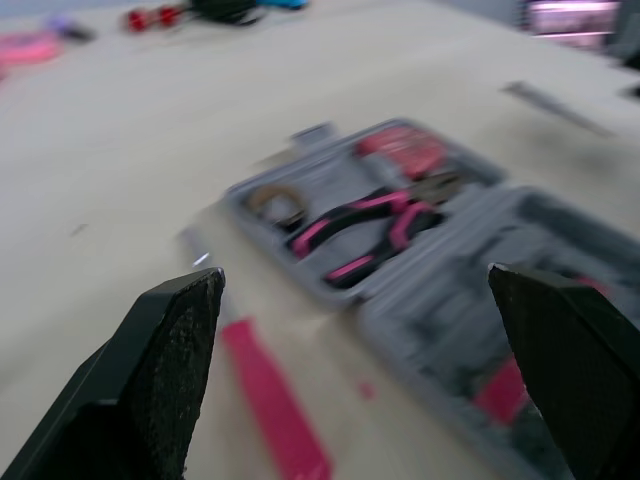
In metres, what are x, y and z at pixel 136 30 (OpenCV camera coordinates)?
(-0.247, -0.285, 0.516)

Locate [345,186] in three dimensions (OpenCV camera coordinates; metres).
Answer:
(0.016, -0.041, 0.278)

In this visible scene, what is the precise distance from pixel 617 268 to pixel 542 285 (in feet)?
0.69

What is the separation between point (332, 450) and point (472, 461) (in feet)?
0.19

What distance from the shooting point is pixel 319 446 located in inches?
6.26

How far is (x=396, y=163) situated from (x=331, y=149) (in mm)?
52

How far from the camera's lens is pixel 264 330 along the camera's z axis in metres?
0.20

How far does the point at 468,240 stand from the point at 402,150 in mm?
101

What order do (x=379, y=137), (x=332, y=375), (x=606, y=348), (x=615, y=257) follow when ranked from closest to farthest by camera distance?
(x=606, y=348), (x=332, y=375), (x=615, y=257), (x=379, y=137)

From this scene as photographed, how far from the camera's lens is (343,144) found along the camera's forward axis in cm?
31.4

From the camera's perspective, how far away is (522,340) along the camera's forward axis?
0.292 feet

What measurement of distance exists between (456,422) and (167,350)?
0.447 ft

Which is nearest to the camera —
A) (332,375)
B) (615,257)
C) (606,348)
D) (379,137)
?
(606,348)

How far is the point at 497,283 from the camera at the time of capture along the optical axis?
101 millimetres

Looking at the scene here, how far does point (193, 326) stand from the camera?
0.268ft

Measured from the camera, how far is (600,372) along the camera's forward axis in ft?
0.21

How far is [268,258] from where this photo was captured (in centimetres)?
23.2

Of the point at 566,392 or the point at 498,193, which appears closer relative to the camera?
the point at 566,392

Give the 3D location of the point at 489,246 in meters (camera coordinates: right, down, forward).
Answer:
(0.103, 0.001, 0.242)

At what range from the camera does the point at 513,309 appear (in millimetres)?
93

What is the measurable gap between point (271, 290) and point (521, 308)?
0.479 ft

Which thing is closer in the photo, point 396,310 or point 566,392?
point 566,392

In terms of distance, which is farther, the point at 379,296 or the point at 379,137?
the point at 379,137
